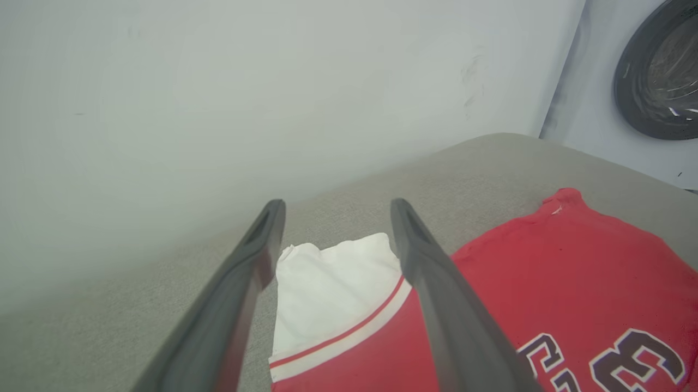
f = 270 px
Q1. At what distance from the camera does the point at column 101, row 157 appear? Roughly is fine.
A1. The distance between the lens and the point at column 101, row 157 is 0.40 meters.

Q2. Distance of the point at column 399, row 110 relative to the point at column 588, row 379? Roughly is fine.
A2. The distance separating the point at column 588, row 379 and the point at column 399, row 110 is roughly 0.58 meters.

Q3. distance the point at column 228, row 175 and the point at column 101, row 157
Roughly is fine.
A3. Taking depth into account, the point at column 228, row 175 and the point at column 101, row 157 are 0.19 meters apart.

Q4. Depth estimate for the point at column 588, row 379, please. Roughly is fine.
A4. The depth of the point at column 588, row 379 is 0.19 meters.

Q5. Is the point at column 253, row 375 nearer to the point the photo was taken from than the point at column 185, row 226? (Y/N)
A5. Y.

Q6. distance between the point at column 642, row 62 and the point at column 253, row 375? Roughly is fine.
A6. The point at column 642, row 62 and the point at column 253, row 375 sit about 1.32 meters from each other.

Q7. i need the depth for the point at column 228, row 175
Roughly is fine.
A7. The distance from the camera to the point at column 228, row 175 comes out to 0.52 meters.

